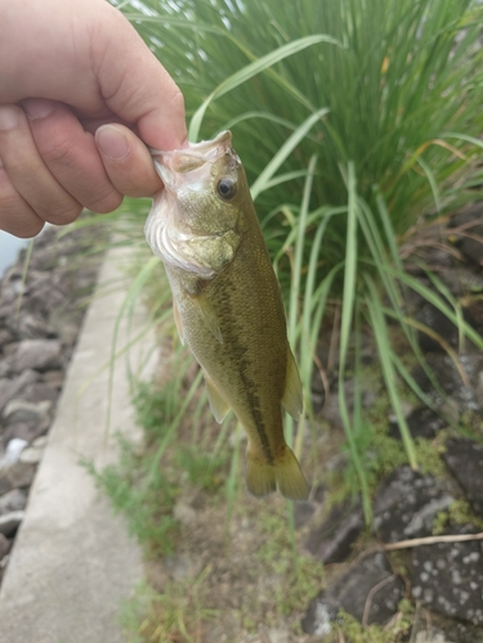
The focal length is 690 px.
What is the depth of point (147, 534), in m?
1.118
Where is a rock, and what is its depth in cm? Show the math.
Location: (357, 596)
Endpoints: (302, 625), (398, 576)
Apparent size = sqrt((398 - 302)^2 + (625 - 576)^2) = 108 px
Real size: about 15.0 cm
Distance from the camera = focal length * real size / apparent size = 690 * 15.0 / 108 = 95.8 cm
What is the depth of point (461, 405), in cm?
103.8
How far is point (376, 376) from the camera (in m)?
1.147
